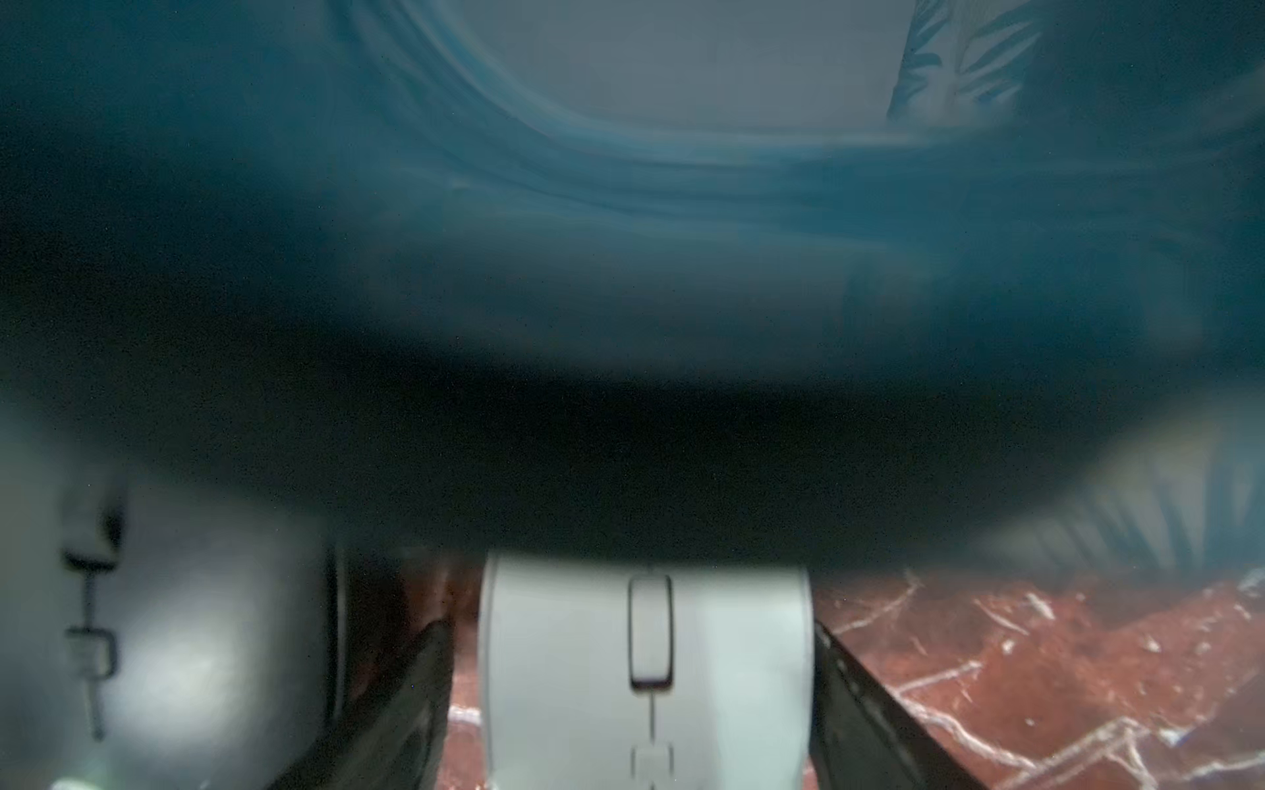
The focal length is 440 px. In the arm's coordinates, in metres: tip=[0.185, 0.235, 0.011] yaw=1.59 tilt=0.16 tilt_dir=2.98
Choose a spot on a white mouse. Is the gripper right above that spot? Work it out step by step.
White mouse: at (643, 670)
Going straight down, the gripper lands at: (626, 644)
Gap right in the image ≈ 0.002 m
Gap up in the image ≈ 0.017 m (as if seen from straight overhead; perspective puts the point's pixel below the landing spot)
Image right, in the arm's axes = (cos(yaw), sin(yaw)) = (cos(1.59), sin(1.59)) = (-0.019, 1.000)
Image up, in the arm's axes = (-sin(yaw), cos(yaw)) = (-1.000, -0.019)
Move = gap right × image right + gap up × image up = 0.002 × (-0.019, 1.000) + 0.017 × (-1.000, -0.019) = (-0.017, 0.002) m
New position = tip + move = (0.185, 0.235) + (-0.017, 0.002) = (0.168, 0.237) m
Length of the move = √((-0.017)² + 0.002²) = 0.017 m
Lined up (within 0.02 m)? 0.017 < 0.02, so yes
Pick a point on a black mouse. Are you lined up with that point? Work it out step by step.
Black mouse: at (205, 650)
Going straight down, the gripper lands at: (626, 644)
Gap right in the image ≈ -0.062 m
Gap up in the image ≈ 0.024 m
Image right, in the arm's axes = (cos(yaw), sin(yaw)) = (cos(1.59), sin(1.59)) = (-0.019, 1.000)
Image up, in the arm's axes = (-sin(yaw), cos(yaw)) = (-1.000, -0.019)
Move = gap right × image right + gap up × image up = -0.062 × (-0.019, 1.000) + 0.024 × (-1.000, -0.019) = (-0.023, -0.062) m
New position = tip + move = (0.185, 0.235) + (-0.023, -0.062) = (0.162, 0.173) m
Length of the move = √((-0.023)² + (-0.062)²) = 0.066 m
Lined up (within 0.02 m)? 0.066 ≥ 0.02, so no
